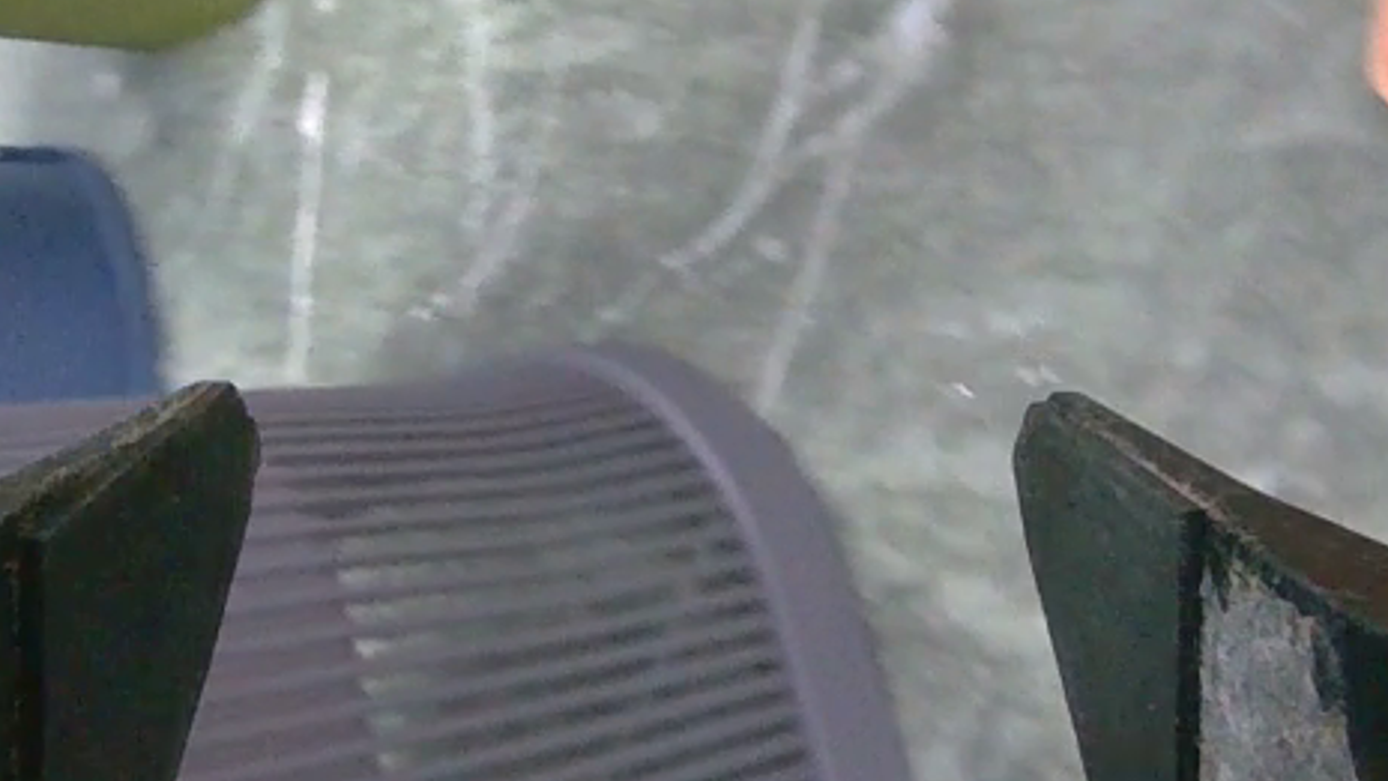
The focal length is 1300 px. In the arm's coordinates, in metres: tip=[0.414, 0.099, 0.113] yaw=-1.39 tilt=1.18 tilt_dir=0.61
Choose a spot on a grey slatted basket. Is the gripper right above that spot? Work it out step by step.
Grey slatted basket: pixel (551, 770)
Where the gripper would land: (1086, 425)
Gap right in the image ≈ -0.059 m
Gap up in the image ≈ -0.055 m
Image right, in the arm's axes = (cos(yaw), sin(yaw)) = (cos(-1.39), sin(-1.39)) = (0.180, -0.984)
Image up, in the arm's axes = (-sin(yaw), cos(yaw)) = (0.984, 0.180)
Move = gap right × image right + gap up × image up = -0.059 × (0.180, -0.984) + (-0.055) × (0.984, 0.180) = (-0.065, 0.048) m
New position = tip + move = (0.414, 0.099) + (-0.065, 0.048) = (0.349, 0.147) m
Length of the move = √((-0.065)² + 0.048²) = 0.081 m
Lined up (within 0.02 m)? 0.081 ≥ 0.02, so no
